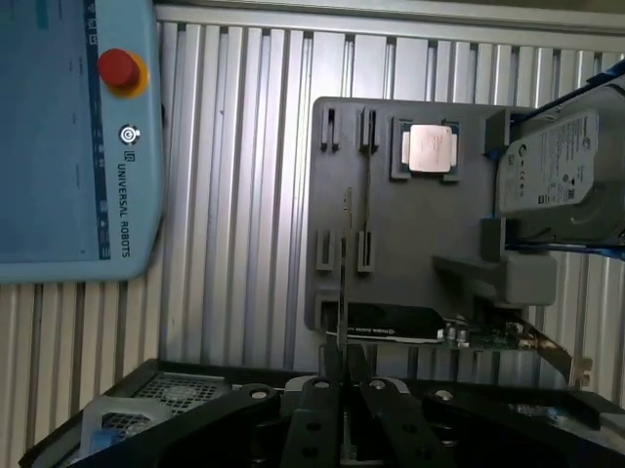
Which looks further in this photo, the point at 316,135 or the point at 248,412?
the point at 316,135

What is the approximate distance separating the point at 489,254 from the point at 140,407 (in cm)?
29.4

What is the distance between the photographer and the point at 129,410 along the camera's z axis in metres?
0.22

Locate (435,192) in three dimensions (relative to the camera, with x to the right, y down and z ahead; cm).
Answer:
(11.4, -4.3, 35.5)

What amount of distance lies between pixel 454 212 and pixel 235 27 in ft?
0.89

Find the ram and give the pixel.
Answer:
[343,274]

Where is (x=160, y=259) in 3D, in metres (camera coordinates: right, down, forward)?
(-0.142, 0.020, 0.359)

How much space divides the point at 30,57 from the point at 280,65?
213mm

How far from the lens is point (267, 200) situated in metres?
0.36

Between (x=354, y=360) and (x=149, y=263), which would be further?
(x=149, y=263)

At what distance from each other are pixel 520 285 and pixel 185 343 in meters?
0.29

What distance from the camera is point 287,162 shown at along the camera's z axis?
364 millimetres

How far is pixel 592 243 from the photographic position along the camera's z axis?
0.775 feet

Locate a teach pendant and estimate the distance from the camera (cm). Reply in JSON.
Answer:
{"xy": [69, 145], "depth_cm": 32.5}

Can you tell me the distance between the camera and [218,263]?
1.184ft

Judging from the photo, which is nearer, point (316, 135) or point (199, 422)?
point (199, 422)

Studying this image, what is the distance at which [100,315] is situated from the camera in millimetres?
357

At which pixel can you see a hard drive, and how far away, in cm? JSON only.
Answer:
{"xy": [557, 171], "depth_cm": 26.7}

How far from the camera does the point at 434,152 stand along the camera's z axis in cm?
34.2

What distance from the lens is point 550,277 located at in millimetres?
218
